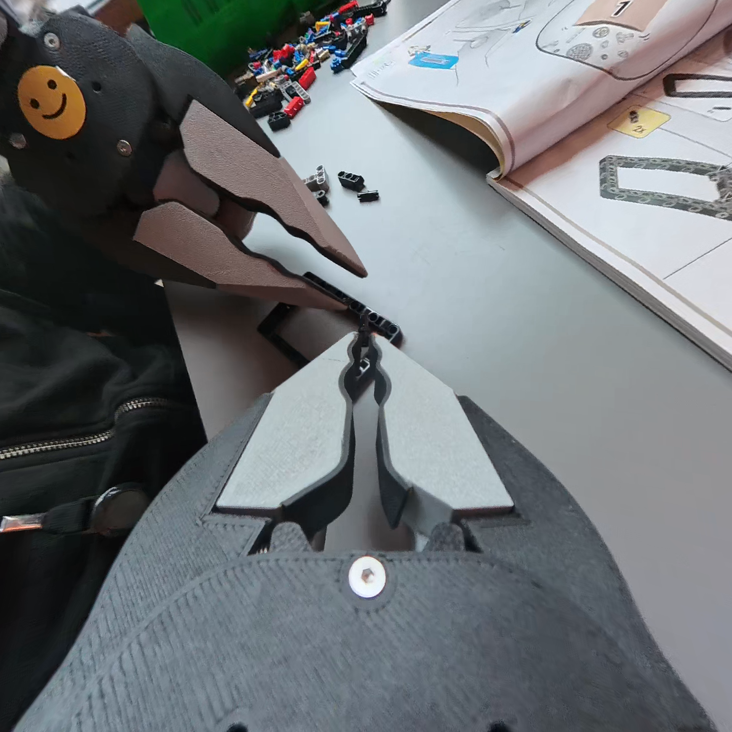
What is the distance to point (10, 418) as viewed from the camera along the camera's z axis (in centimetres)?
19.2

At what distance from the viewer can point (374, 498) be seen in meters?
0.15

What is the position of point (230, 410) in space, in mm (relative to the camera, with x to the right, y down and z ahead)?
(-90, 30, 204)

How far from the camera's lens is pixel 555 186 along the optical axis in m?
0.18

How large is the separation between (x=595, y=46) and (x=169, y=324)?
1.154 ft

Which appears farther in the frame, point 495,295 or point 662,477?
point 495,295

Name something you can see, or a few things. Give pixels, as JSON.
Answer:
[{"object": "small black pin", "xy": [362, 328]}]

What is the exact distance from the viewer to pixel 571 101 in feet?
0.55

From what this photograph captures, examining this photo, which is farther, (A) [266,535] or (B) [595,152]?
(B) [595,152]

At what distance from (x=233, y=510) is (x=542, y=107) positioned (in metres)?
0.24

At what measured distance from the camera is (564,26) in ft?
0.60

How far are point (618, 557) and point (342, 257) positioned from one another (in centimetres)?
16.9

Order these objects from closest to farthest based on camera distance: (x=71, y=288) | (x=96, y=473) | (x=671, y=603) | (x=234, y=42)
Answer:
1. (x=671, y=603)
2. (x=96, y=473)
3. (x=71, y=288)
4. (x=234, y=42)

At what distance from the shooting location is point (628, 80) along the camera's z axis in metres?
0.17

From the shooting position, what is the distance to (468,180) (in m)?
0.21

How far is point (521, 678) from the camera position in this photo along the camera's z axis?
0.04 meters

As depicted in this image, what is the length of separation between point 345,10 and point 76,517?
1.795 ft

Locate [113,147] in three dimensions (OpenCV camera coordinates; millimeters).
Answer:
(-107, -93, 130)
